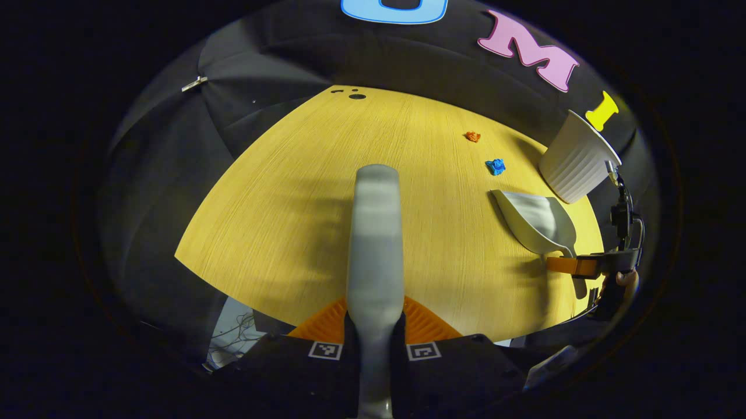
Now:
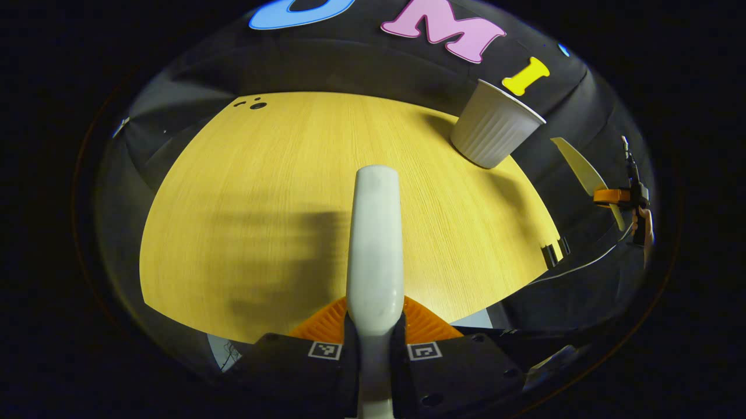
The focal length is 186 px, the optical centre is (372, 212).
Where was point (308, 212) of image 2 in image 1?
hidden
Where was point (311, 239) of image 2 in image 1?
hidden
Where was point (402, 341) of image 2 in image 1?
on the gripper
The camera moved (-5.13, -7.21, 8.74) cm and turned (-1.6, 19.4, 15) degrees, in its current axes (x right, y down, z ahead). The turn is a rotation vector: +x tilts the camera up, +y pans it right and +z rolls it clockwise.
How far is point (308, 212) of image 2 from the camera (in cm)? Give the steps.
Match in image 1: hidden, so can't triangulate
Estimated depth ≈ 25.2 cm
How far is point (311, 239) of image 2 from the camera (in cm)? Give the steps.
Match in image 1: hidden, so can't triangulate
Estimated depth ≈ 23.1 cm
